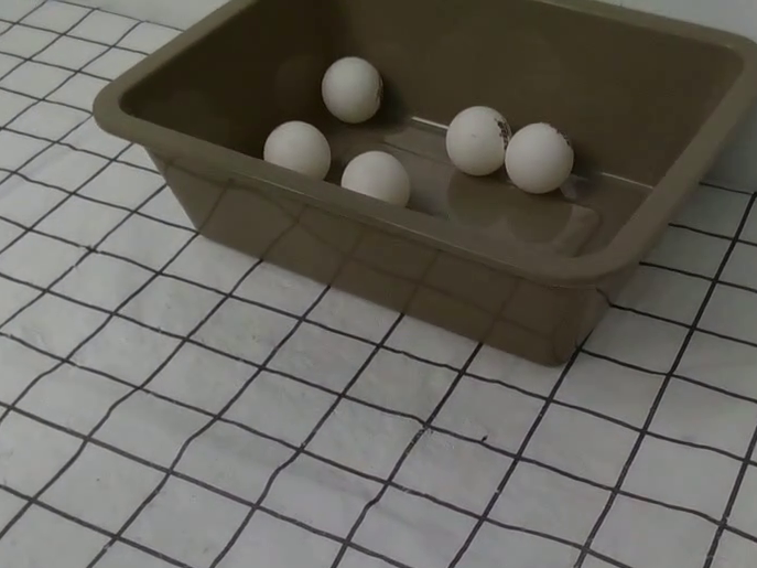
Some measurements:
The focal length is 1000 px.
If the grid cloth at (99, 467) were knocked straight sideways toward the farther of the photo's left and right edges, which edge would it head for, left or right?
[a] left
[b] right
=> b
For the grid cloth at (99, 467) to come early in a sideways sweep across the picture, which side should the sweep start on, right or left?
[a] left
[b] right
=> a
